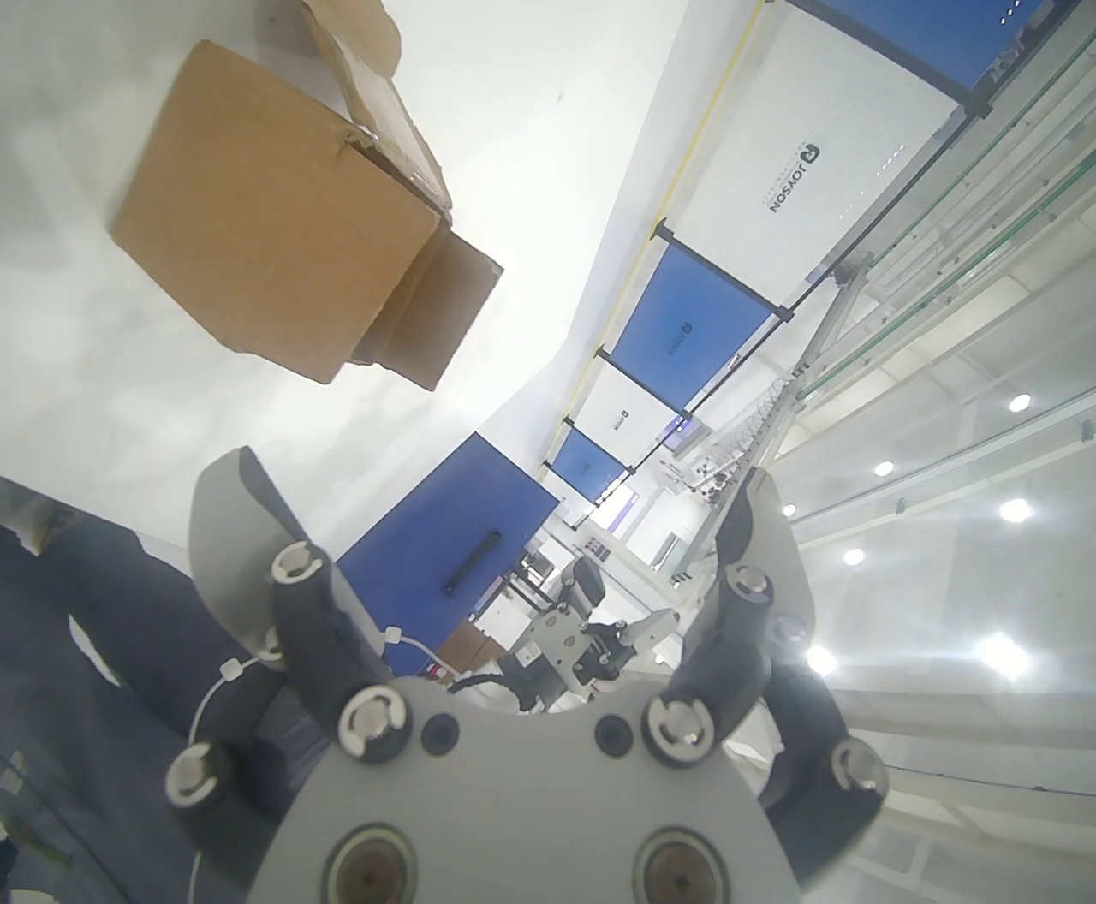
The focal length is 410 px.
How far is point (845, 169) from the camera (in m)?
2.24
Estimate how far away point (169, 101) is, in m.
0.13
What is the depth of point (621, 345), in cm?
422.8
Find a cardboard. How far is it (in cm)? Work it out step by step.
Position in the image: (264, 211)
Edges: (234, 349), (365, 133)
Size in the image = sqrt((365 - 234)**2 + (349 - 133)**2) = 253 px
Physical size ~ 9.4 cm
Depth = focal length * physical size / size in the image = 410 * 9.4 / 253 = 15.2 cm
